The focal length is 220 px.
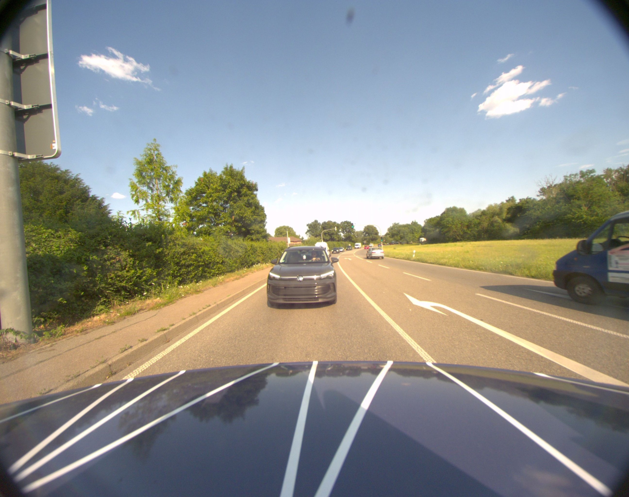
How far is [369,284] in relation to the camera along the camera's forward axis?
9.61m

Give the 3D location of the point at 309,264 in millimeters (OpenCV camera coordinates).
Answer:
(-200, 470, 7529)

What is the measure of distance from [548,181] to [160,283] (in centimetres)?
9956

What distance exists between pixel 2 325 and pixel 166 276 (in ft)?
11.4

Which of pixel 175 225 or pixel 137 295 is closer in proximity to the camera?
pixel 137 295

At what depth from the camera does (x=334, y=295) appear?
5722mm

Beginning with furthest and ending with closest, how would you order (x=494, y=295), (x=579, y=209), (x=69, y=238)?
1. (x=579, y=209)
2. (x=494, y=295)
3. (x=69, y=238)

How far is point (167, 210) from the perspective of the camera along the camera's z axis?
585 inches

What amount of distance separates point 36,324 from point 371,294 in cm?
800

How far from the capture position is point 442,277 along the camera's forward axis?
415 inches

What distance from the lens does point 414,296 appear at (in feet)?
23.1

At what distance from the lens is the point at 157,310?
18.8ft

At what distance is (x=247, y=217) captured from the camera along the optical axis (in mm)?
21082

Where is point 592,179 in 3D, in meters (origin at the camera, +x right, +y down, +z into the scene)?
(51.23, -13.15, 40.87)

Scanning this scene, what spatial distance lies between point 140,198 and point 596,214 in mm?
68459

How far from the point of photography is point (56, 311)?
4585 mm

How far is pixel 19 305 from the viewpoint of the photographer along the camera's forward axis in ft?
11.6

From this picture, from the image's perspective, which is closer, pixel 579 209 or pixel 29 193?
pixel 29 193

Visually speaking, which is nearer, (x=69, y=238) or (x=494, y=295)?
(x=69, y=238)

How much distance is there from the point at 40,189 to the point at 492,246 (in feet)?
123

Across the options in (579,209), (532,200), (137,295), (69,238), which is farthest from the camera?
(532,200)

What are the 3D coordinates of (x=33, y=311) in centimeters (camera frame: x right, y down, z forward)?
(-517, 110, 404)

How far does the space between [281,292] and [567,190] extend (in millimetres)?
72240
